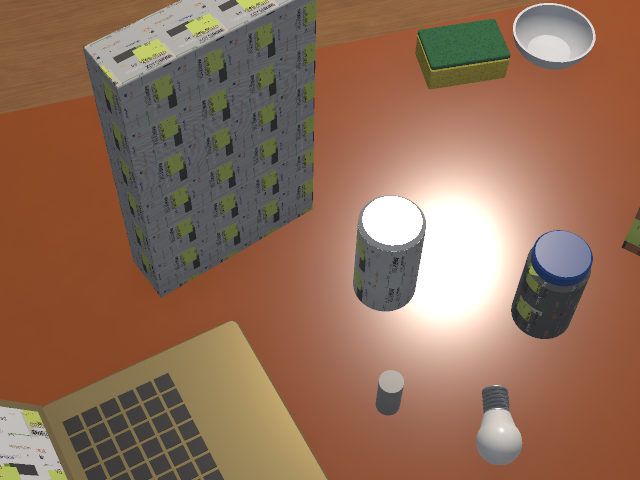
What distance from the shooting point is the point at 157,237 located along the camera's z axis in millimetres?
1030

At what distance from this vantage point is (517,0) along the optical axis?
239.6cm

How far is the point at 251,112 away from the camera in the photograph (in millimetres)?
981

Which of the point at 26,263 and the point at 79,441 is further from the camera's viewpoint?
the point at 26,263

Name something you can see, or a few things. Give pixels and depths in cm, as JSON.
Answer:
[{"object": "can", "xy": [388, 252], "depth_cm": 101.4}, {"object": "box", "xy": [207, 128], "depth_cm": 95.7}]

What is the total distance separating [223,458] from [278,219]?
10.83 inches

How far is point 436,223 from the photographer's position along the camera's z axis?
1.17 metres

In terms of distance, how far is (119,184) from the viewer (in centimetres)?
101.0

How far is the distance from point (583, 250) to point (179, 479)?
43.8cm

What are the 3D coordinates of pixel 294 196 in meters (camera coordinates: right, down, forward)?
(-0.027, -0.046, 1.137)

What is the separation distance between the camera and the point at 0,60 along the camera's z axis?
7.441 ft

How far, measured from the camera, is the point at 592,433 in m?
1.04

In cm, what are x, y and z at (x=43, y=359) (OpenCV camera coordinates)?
(-27.8, 12.0, 107.3)

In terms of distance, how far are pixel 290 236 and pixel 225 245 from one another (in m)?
0.08

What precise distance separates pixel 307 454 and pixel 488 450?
0.17 m

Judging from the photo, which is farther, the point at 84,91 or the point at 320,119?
the point at 84,91

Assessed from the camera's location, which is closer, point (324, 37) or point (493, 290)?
point (493, 290)

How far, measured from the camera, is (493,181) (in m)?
1.21
